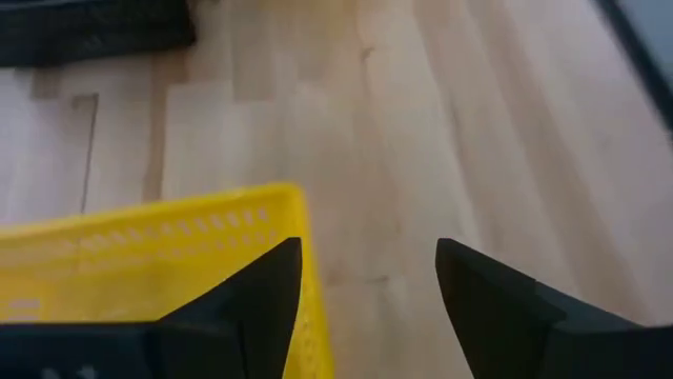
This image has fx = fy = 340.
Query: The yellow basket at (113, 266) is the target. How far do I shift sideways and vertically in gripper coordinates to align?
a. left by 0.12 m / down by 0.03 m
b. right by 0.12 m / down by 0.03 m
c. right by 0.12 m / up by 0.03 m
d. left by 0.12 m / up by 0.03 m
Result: a.
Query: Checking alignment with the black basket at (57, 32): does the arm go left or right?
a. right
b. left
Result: b.
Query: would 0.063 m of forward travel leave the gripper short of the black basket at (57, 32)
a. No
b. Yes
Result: b.
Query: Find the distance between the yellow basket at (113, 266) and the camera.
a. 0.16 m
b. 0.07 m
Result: a.
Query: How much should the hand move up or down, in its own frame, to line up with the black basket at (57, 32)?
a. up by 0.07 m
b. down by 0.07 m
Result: a.
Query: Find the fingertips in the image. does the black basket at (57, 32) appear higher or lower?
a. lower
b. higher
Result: b.
